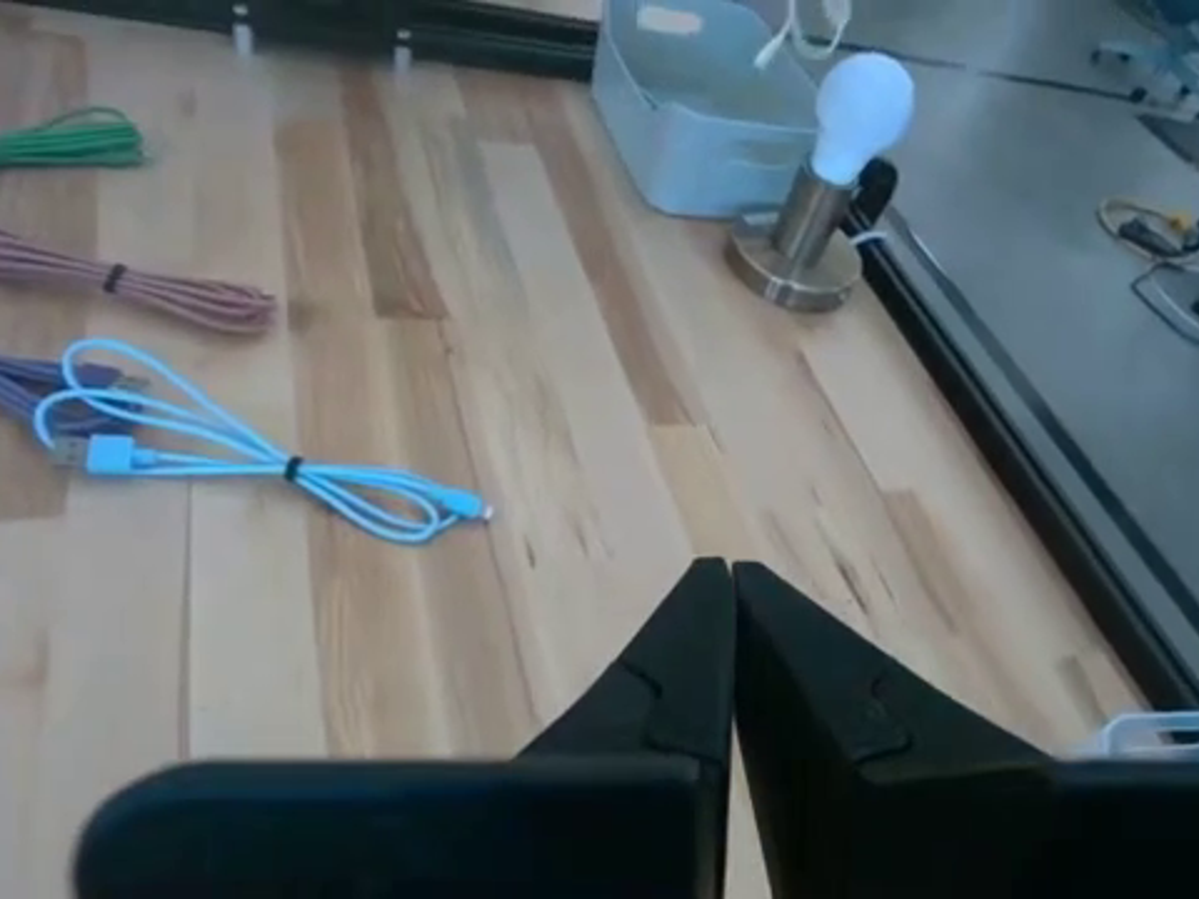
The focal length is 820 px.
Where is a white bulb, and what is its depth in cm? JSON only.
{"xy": [865, 91], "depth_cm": 48.0}
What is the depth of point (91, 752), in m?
0.270
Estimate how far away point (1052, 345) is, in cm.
243.2
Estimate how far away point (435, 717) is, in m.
0.313
